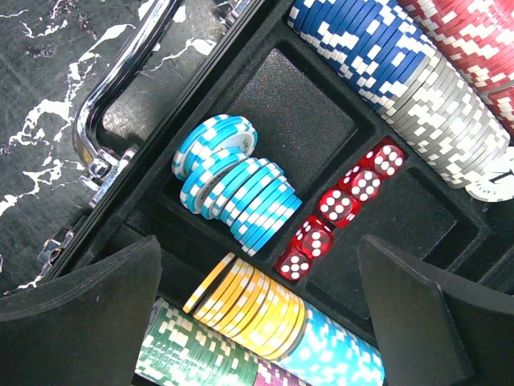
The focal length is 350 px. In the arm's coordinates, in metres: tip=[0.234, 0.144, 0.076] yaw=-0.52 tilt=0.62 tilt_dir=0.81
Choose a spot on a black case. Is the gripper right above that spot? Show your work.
Black case: pixel (265, 80)
Going straight down, the gripper lands at: (254, 226)
Gap right in the picture ≈ 0.012 m
Gap up in the picture ≈ 0.068 m
Picture right, in the arm's axes = (cos(yaw), sin(yaw)) = (cos(-0.52), sin(-0.52)) = (0.868, -0.497)
Picture up, in the arm's axes = (-sin(yaw), cos(yaw)) = (0.497, 0.868)
Move = gap right × picture right + gap up × picture up = 0.012 × (0.868, -0.497) + 0.068 × (0.497, 0.868) = (0.044, 0.053) m
Goal = tip + move = (0.234, 0.144) + (0.044, 0.053) = (0.278, 0.197) m
Length of the move = √(0.044² + 0.053²) = 0.069 m
Lined up (within 0.02 m)? 0.069 ≥ 0.02, so no
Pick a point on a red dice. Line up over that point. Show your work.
Red dice: pixel (338, 205)
Going straight down, the gripper lands at: (254, 226)
Gap right in the picture ≈ 0.049 m
Gap up in the picture ≈ 0.004 m
Picture right, in the arm's axes = (cos(yaw), sin(yaw)) = (cos(-0.52), sin(-0.52)) = (0.868, -0.497)
Picture up, in the arm's axes = (-sin(yaw), cos(yaw)) = (0.497, 0.868)
Move = gap right × picture right + gap up × picture up = 0.049 × (0.868, -0.497) + 0.004 × (0.497, 0.868) = (0.045, -0.021) m
Goal = tip + move = (0.234, 0.144) + (0.045, -0.021) = (0.279, 0.123) m
Length of the move = √(0.045² + (-0.021)²) = 0.050 m
Lined up already (within 0.02 m)? 0.050 ≥ 0.02, so no
